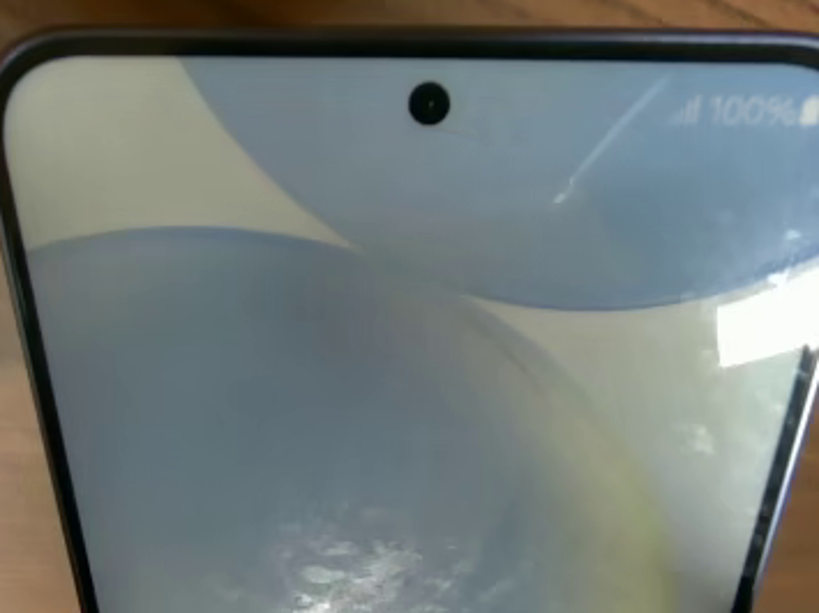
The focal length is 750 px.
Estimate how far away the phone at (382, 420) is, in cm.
7.4
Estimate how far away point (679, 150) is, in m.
0.06
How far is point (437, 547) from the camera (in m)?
0.08
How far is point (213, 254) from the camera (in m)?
0.07
